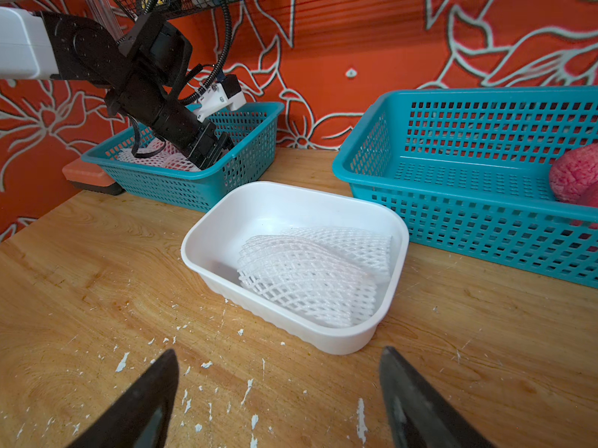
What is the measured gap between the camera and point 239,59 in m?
0.557

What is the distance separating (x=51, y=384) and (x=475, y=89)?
66.7 cm

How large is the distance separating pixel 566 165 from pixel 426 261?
204mm

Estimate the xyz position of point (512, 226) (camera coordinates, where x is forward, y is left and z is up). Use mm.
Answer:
(254, -201, -2)

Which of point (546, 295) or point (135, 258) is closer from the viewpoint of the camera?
point (546, 295)

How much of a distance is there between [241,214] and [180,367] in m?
0.210

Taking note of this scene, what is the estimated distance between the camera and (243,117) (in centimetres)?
55.3

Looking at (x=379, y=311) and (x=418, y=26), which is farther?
(x=418, y=26)

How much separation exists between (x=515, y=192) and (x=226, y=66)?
1.991 feet

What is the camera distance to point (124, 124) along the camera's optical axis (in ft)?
2.354

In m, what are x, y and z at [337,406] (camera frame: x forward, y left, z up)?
(0.226, -0.033, -0.148)

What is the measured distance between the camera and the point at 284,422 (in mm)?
221

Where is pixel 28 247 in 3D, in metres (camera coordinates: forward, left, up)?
(0.460, 0.539, -0.045)

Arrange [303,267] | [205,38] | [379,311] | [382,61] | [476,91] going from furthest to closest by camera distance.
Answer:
[205,38]
[382,61]
[476,91]
[303,267]
[379,311]

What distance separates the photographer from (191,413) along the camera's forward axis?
0.232m

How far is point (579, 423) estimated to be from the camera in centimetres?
20.5

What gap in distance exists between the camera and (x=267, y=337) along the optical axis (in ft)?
0.908

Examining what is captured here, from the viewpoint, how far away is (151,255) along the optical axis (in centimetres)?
39.5

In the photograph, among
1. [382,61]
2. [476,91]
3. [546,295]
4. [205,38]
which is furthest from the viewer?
[205,38]

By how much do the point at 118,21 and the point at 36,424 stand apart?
0.827 m

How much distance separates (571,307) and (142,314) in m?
0.472

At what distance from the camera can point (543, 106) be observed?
372 mm

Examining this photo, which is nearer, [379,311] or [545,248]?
[379,311]
